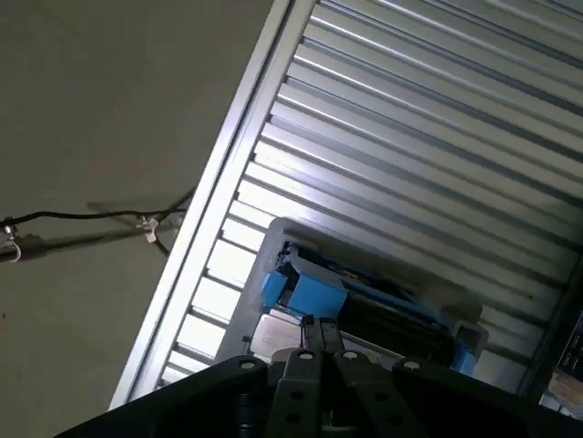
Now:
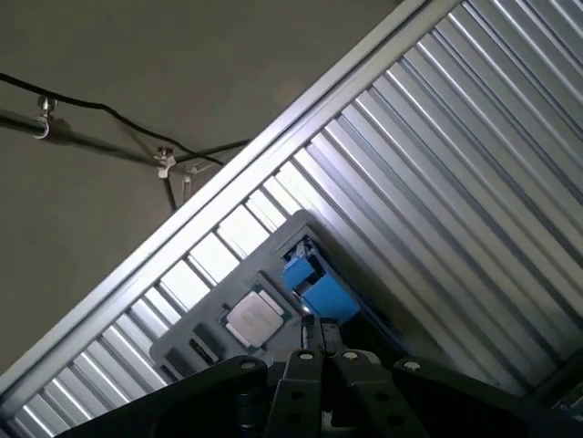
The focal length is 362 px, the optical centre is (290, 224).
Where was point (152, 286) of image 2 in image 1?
[172, 350]
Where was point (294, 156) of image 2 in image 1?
[246, 173]
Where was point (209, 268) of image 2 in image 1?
[216, 310]
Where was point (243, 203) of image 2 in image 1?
[220, 237]
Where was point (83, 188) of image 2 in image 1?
[88, 282]
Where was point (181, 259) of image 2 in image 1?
[187, 313]
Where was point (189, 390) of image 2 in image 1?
on the gripper
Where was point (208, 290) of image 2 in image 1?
[224, 331]
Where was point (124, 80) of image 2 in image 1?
[81, 169]
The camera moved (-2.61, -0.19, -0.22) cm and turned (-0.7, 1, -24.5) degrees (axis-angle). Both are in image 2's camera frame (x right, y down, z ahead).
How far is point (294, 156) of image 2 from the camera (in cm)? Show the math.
Same point in image 1: (246, 173)
Lens distortion: small
Without the rotation = (246, 173) rotated by (0.7, -1, 24.5) degrees = (266, 153)
Disparity in x = 266 - 294 = -28 px
Pixels from centre = 266 - 290 = -24 px
Depth = (focal length * move right - pixels from centre * move ahead) / disparity = (362 * (-2.61) - (-24) * (-0.22)) / (-28) = (-944.82 - 5.28) / (-28) = -950.1 / (-28) = 33.9 cm
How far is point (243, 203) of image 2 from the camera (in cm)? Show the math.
Same point in image 1: (220, 237)
Lens distortion: small
Without the rotation = (220, 237) rotated by (0.7, -1, 24.5) degrees = (215, 201)
Disparity in x = 215 - 243 = -28 px
Pixels from centre = 215 - 290 = -75 px
Depth = (focal length * move right - pixels from centre * move ahead) / disparity = (362 * (-2.61) - (-75) * (-0.22)) / (-28) = (-944.82 - 16.5) / (-28) = -961.32 / (-28) = 34.3 cm
